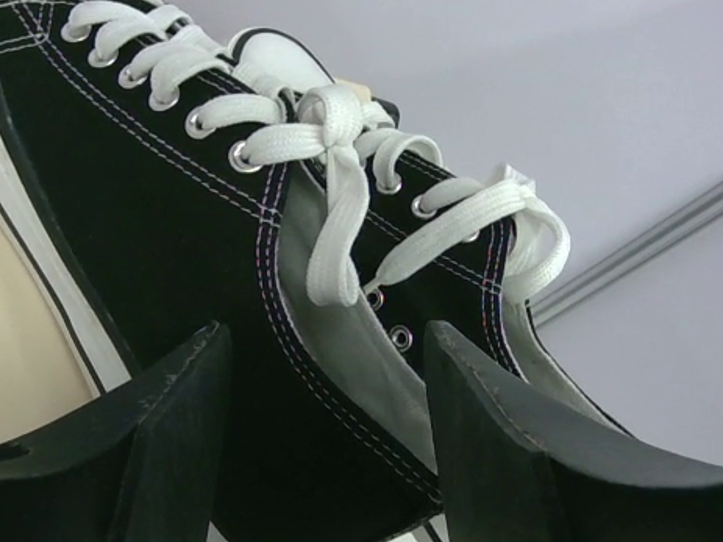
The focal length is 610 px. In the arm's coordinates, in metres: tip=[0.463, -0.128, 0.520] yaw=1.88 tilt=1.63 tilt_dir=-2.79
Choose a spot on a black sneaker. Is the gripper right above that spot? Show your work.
Black sneaker: pixel (135, 158)
Where the gripper would land: (312, 351)
Offset right in the picture ~ -0.054 m
Offset up in the picture ~ 0.050 m
Picture right, in the arm's axes = (cos(yaw), sin(yaw)) = (cos(1.88), sin(1.88)) = (-0.304, 0.953)
Picture up, in the arm's axes = (-sin(yaw), cos(yaw)) = (-0.953, -0.304)
Move = offset right * picture right + offset up * picture up = -0.054 * (-0.304, 0.953) + 0.050 * (-0.953, -0.304) = (-0.031, -0.067) m
New position = tip + move = (0.463, -0.128) + (-0.031, -0.067) = (0.432, -0.195) m
Distance to move = sqrt((-0.031)**2 + (-0.067)**2) = 0.074 m
Lined up (within 0.02 m)? 0.074 >= 0.02, so no
